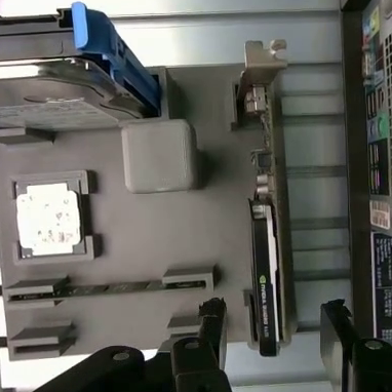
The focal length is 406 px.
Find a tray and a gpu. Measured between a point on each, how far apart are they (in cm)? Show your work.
Tray: at (130, 248), depth ≈ 30.2 cm
Gpu: at (265, 258), depth ≈ 22.9 cm
Offset across the image ≈ 9.8 cm
Depth offset = 30.2 - 22.9 = 7.3 cm
Straight-line distance = sqrt(offset across the image^2 + depth offset^2) = sqrt(9.8^2 + 7.3^2) = 12.2 cm
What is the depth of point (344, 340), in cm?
11.6
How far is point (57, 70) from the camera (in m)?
0.157
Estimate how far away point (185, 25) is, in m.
0.305
